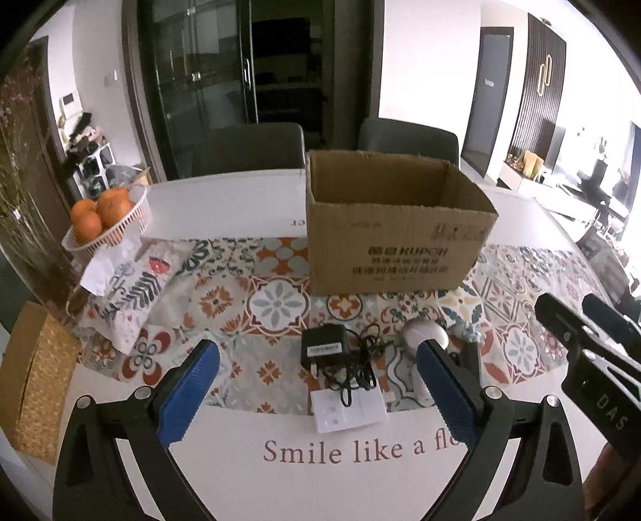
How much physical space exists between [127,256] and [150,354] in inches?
6.08

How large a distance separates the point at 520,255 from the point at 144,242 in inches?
29.03

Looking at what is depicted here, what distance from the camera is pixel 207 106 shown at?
1.206 m

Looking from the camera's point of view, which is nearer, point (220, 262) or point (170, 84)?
point (220, 262)

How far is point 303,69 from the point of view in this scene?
2.077 metres

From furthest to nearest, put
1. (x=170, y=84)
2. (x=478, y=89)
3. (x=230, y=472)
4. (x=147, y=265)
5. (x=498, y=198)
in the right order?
(x=478, y=89) → (x=170, y=84) → (x=498, y=198) → (x=147, y=265) → (x=230, y=472)

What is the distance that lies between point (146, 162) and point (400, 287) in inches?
73.18

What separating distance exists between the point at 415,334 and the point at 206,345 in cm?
24.2

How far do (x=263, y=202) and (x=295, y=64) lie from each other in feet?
8.681

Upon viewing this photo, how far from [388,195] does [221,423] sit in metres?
0.401

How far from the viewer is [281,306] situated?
33.3cm

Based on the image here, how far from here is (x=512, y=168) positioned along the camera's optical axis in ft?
5.859

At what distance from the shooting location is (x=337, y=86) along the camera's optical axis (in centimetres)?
122.3

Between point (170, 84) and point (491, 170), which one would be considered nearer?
point (170, 84)

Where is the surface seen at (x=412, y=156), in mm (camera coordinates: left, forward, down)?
(-144, 326, -177)

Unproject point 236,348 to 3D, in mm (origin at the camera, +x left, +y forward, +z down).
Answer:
(102, 289, 95)

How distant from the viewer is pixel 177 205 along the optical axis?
1.733ft

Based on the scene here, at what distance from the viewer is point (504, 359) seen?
0.261 meters

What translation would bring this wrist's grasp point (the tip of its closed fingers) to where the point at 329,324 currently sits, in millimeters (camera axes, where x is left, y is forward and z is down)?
(-15, 183, 32)

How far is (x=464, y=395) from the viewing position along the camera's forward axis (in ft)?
0.216

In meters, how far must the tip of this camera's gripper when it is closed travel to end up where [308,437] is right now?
0.164

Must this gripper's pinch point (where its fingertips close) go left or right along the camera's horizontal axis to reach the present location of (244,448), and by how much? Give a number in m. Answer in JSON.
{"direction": "left", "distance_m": 0.078}

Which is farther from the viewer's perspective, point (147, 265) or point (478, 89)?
point (478, 89)

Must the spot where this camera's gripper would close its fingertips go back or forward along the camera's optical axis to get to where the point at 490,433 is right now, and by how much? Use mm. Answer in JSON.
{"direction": "back", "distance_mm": 85}

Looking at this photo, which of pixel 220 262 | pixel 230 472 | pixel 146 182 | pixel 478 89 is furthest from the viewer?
pixel 478 89

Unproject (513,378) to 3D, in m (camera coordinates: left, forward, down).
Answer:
(-0.273, 0.240, 0.147)

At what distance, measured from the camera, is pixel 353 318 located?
31.9 centimetres
